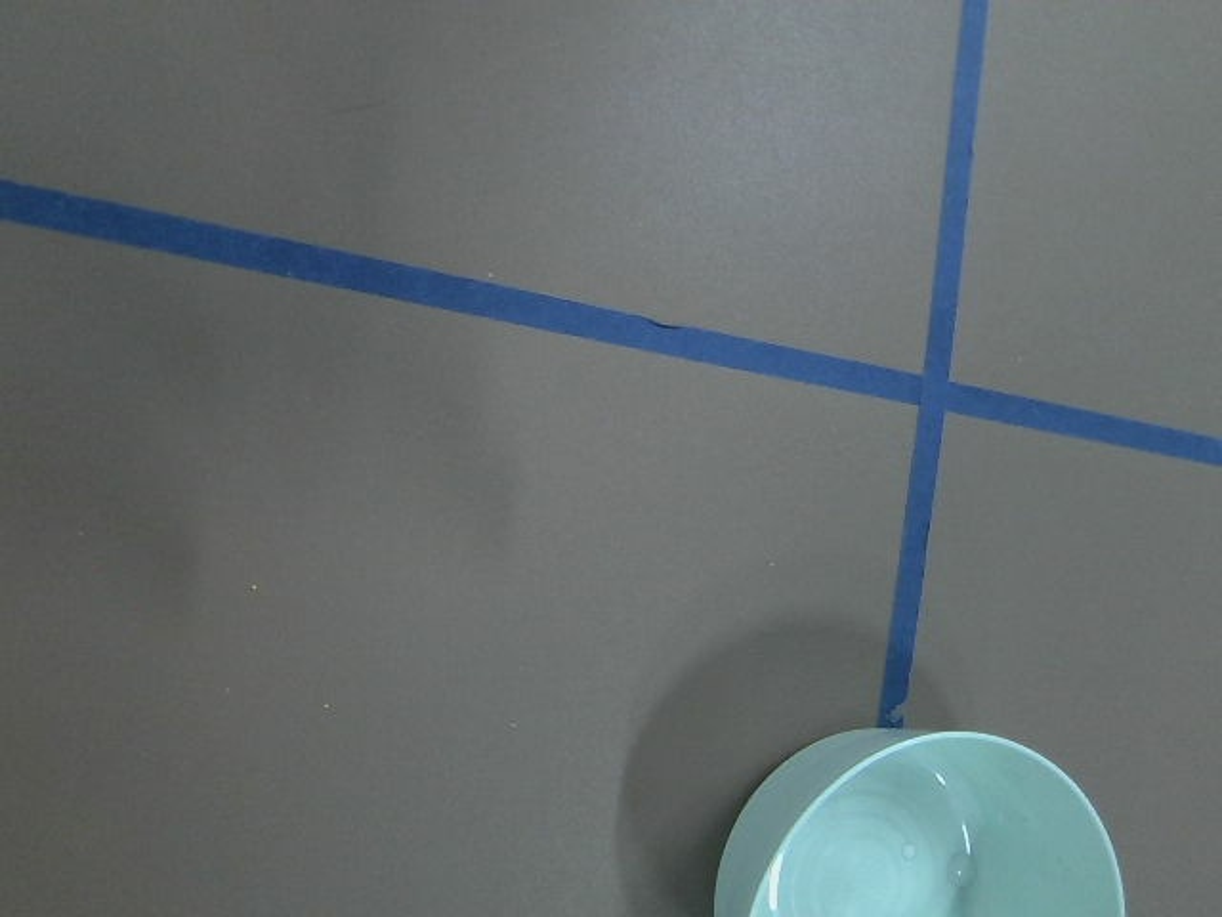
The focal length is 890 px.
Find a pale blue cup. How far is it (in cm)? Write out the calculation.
Location: (881, 822)
Edge pixels: (737, 823), (1100, 823)
Span in the image = 1100 - 737 = 363 px
True span ≈ 10.2 cm
Distance from the camera = focal length × true span / span in the image = 890 × 10.2 / 363 = 25.0 cm
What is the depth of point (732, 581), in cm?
27.1
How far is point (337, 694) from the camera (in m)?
0.240
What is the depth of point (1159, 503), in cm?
31.3
